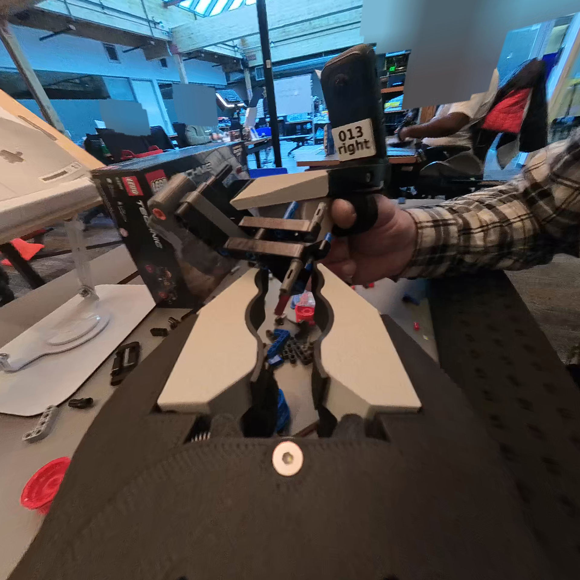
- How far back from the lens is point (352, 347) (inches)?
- ~3.1 inches.
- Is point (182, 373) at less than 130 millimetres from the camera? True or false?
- True.
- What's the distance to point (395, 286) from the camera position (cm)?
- ~36.0 centimetres.
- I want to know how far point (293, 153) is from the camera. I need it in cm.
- ~479.6 centimetres.
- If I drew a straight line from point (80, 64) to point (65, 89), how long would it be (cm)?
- ~60.7 centimetres.
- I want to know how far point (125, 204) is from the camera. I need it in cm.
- ~28.1 centimetres.
